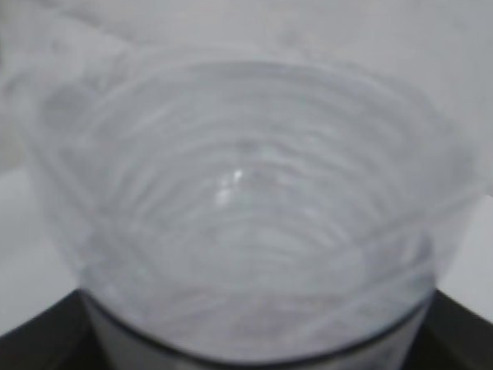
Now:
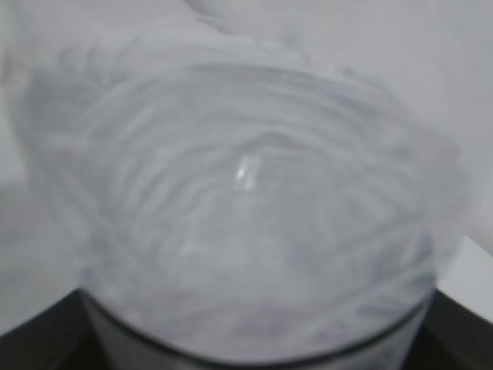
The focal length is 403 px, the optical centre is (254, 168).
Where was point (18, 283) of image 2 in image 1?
out of view
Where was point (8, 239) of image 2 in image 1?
out of view
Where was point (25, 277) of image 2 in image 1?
out of view
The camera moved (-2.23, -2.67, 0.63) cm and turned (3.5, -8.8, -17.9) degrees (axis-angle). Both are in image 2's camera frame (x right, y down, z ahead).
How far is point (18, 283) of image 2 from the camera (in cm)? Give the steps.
Match in image 1: out of view, so can't triangulate
Depth ~ 26.0 cm
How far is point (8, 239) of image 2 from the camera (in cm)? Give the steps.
Match in image 1: out of view, so can't triangulate
Depth ~ 28.3 cm
